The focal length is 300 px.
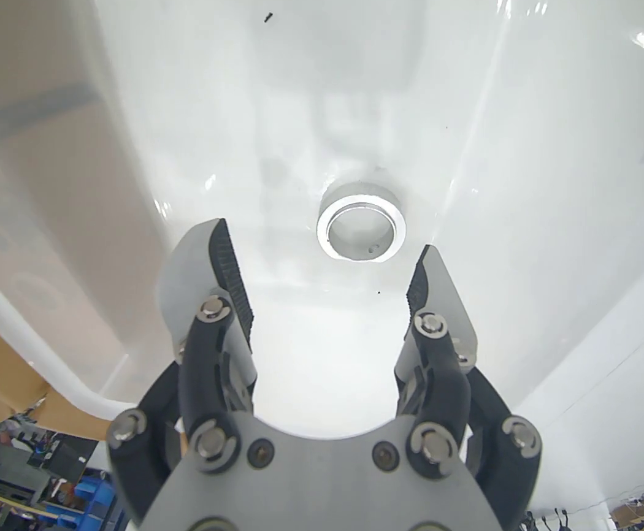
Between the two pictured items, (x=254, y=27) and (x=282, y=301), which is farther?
(x=282, y=301)

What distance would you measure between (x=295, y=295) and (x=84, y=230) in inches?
5.18

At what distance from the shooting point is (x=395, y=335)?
24.4 centimetres

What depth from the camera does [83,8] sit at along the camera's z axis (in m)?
0.11

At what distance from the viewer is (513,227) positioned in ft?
0.55

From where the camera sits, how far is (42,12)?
9.8 centimetres

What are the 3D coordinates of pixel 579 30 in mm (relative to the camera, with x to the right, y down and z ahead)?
(104, -95, 104)

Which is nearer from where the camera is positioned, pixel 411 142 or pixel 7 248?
pixel 7 248

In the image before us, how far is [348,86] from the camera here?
12.7 centimetres

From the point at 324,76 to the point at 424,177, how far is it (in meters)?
0.07

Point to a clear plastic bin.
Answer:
(154, 75)

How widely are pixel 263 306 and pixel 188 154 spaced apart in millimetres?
121

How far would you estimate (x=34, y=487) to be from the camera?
2.75 meters

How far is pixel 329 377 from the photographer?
29.7 centimetres

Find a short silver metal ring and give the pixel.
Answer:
(361, 227)

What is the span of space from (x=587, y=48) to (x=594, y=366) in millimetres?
307

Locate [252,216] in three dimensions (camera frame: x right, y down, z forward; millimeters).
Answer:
(-43, -30, 178)

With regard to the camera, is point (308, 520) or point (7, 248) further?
point (7, 248)

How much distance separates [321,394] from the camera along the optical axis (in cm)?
32.4
